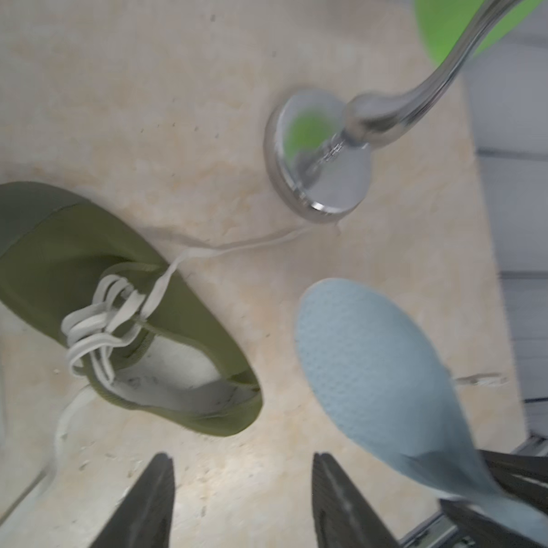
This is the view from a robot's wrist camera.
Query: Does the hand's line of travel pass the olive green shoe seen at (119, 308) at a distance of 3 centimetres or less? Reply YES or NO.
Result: NO
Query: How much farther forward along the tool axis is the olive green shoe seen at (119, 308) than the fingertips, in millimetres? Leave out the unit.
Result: 115
